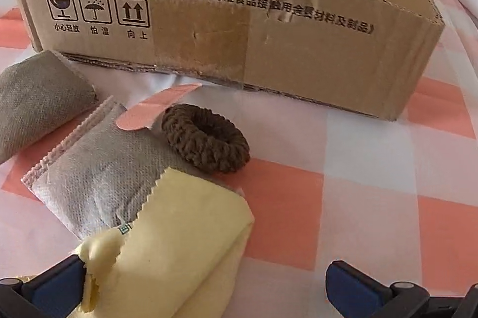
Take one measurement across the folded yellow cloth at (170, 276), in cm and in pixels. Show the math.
Physical size ≈ 5.9 cm
Endpoints: (88, 237), (227, 304)
Size in pixels = √((227 - 88)² + (304 - 237)²) = 154 px
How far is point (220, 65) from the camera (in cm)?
20.9
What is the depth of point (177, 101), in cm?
21.4
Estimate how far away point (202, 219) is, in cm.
13.6
